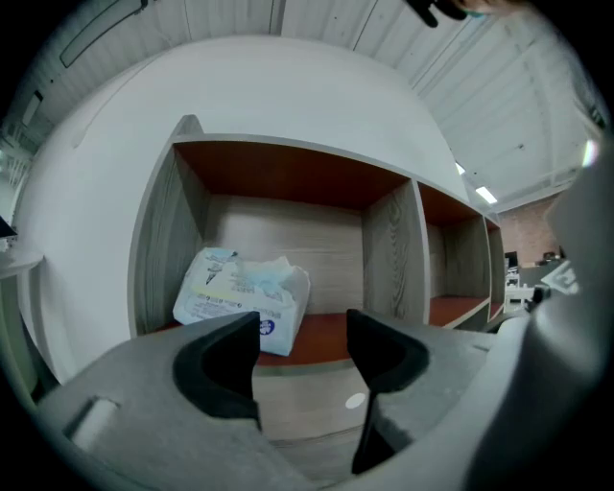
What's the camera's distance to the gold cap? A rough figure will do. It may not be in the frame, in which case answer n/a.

n/a

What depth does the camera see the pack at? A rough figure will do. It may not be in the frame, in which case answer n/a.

13 cm

